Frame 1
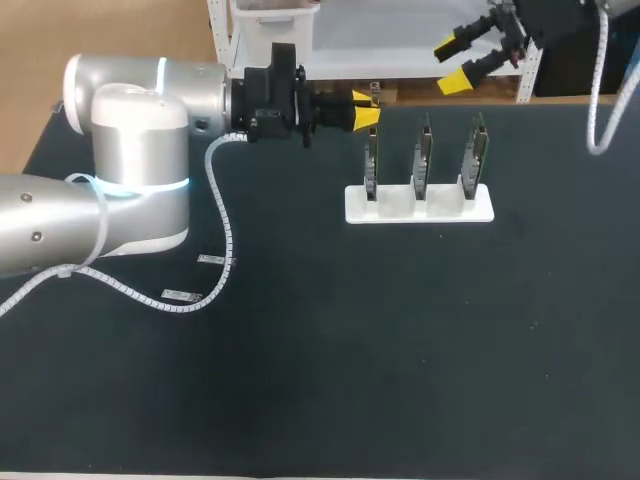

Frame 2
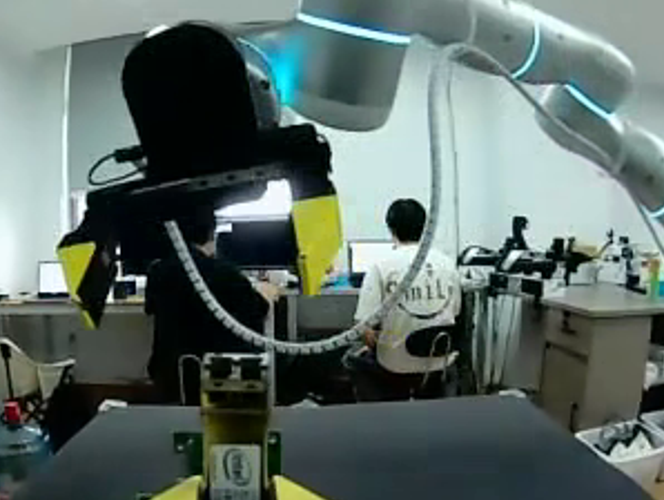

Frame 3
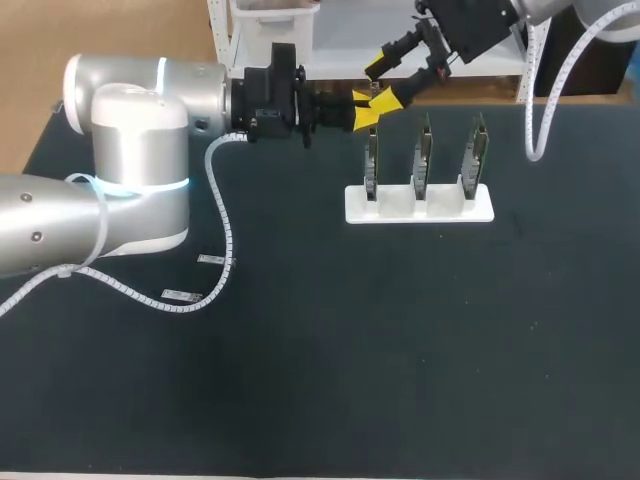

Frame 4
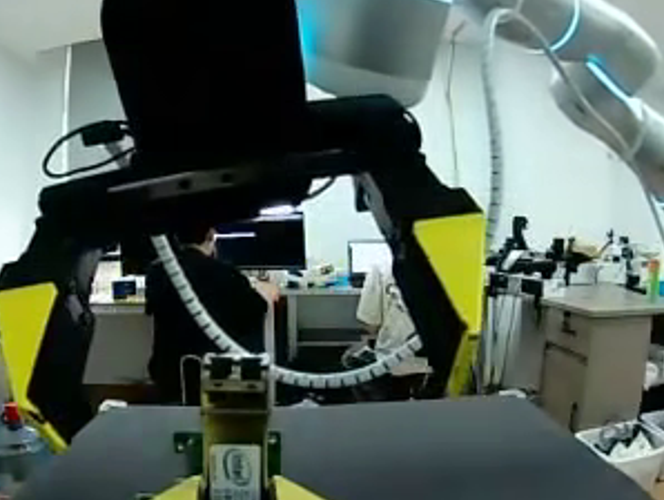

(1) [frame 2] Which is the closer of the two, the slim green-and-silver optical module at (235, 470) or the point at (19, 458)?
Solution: The slim green-and-silver optical module at (235, 470)
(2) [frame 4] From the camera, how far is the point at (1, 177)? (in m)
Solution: 2.39m
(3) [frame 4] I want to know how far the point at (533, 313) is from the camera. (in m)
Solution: 2.17m
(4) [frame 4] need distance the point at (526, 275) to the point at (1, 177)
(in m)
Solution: 3.10m
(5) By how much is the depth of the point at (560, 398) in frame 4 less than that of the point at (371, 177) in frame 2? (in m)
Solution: 1.21m
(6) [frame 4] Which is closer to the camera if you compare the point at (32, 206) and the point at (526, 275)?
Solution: The point at (526, 275)
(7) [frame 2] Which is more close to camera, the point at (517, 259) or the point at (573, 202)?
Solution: The point at (517, 259)
